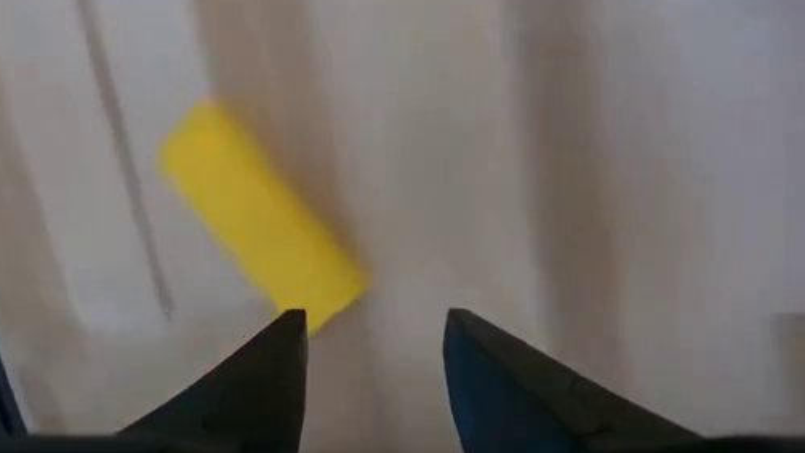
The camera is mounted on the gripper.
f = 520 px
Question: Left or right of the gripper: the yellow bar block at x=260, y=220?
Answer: Left

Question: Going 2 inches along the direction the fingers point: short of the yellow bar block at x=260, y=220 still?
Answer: Yes

